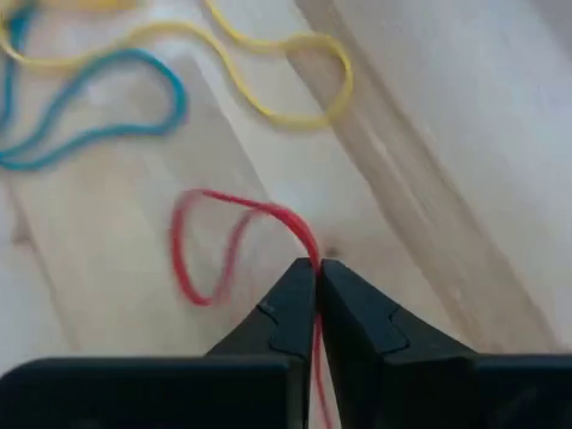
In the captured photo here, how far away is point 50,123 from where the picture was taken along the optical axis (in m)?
0.15

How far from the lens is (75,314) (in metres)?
0.14

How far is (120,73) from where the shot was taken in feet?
0.49

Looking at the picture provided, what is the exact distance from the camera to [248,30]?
0.15 metres

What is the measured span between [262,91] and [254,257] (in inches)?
2.39

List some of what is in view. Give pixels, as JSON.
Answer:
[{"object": "single red rubber band", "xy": [205, 249]}]

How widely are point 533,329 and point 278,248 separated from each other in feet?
0.28

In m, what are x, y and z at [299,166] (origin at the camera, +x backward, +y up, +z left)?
(-0.138, 0.017, -0.005)

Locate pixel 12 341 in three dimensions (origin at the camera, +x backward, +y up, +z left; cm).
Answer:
(-14.5, -4.8, 10.3)

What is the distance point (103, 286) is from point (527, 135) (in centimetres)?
15.8

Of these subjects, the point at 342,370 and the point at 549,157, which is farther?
the point at 549,157

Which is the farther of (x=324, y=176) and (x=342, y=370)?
(x=324, y=176)

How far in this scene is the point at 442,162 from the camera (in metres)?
0.13

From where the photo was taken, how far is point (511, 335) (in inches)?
4.89

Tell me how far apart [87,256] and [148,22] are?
9.3cm

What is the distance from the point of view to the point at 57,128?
0.15 m

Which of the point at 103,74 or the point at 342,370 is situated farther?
the point at 103,74

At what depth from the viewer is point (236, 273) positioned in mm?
137
